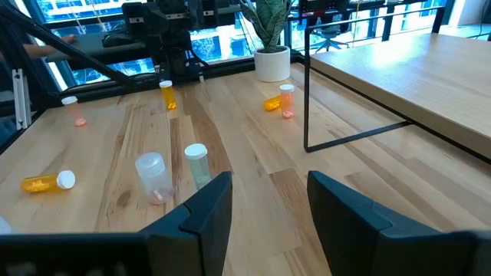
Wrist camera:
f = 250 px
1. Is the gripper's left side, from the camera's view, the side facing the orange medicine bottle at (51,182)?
Yes
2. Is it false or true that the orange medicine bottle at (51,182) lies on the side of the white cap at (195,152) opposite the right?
True
